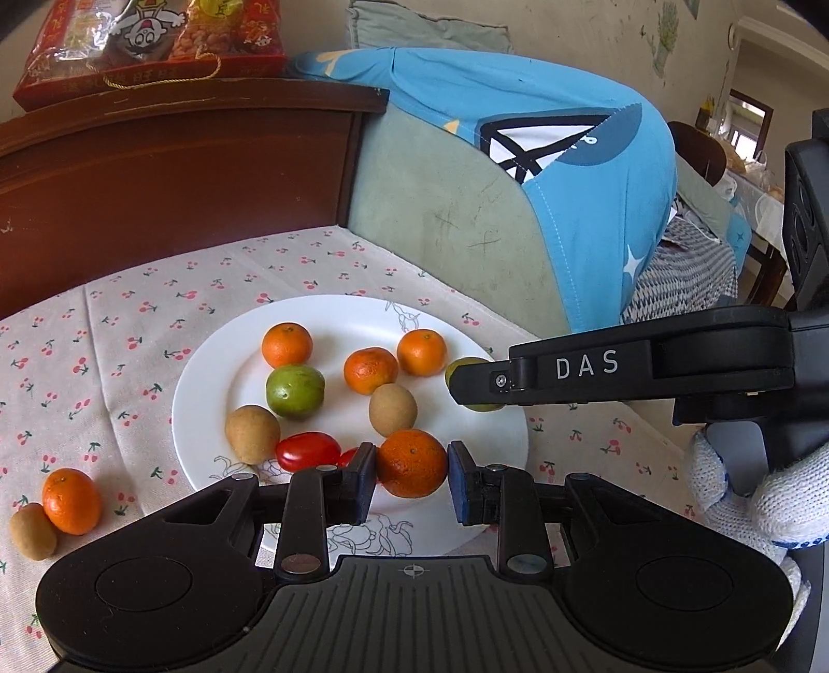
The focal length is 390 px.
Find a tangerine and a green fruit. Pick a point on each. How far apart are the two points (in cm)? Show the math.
Tangerine: at (413, 464), depth ≈ 13.7 cm
Green fruit: at (295, 389), depth ≈ 18.8 cm
Offset in the image plane ≈ 6.4 cm
Depth offset = 18.8 - 13.7 = 5.1 cm
Total distance = √(offset in the image plane² + depth offset²) = √(6.4² + 5.1²) = 8.2 cm
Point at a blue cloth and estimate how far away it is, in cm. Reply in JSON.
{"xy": [600, 192], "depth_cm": 22.4}
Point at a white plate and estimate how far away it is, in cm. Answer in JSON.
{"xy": [223, 377], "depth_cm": 20.6}
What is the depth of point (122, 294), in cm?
24.6
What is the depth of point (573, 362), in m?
0.096
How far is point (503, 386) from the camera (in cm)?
15.0
